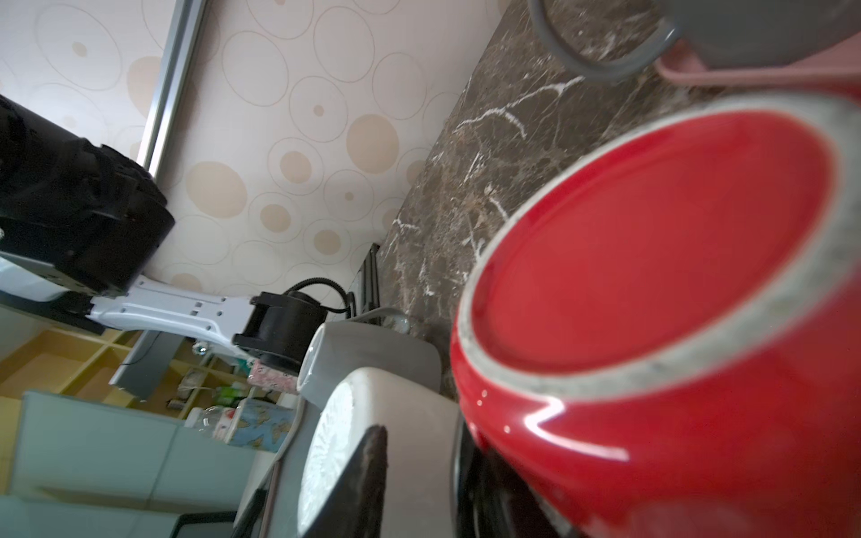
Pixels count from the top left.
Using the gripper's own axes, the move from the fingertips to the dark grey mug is 12.6 cm right, 11.2 cm up and 8.5 cm forward.
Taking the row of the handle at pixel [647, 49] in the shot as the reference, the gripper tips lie below it.
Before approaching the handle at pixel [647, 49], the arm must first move 10.8 cm right and 11.0 cm up.
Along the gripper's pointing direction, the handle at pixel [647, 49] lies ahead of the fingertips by 11.2 cm.
